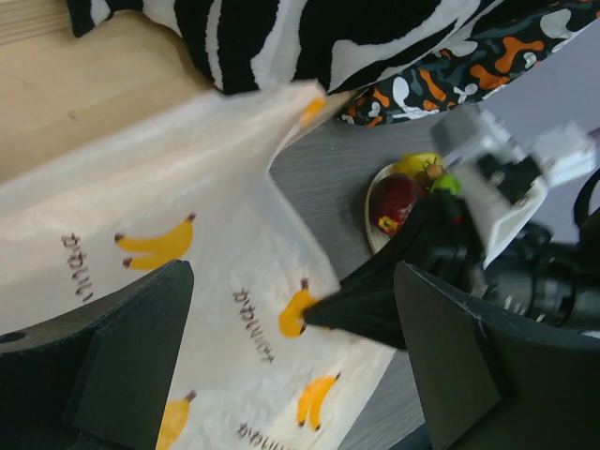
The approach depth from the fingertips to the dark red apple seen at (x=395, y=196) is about 22 cm.
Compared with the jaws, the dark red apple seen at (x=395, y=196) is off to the right.
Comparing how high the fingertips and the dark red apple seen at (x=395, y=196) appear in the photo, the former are lower.
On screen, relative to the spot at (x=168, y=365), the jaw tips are higher.
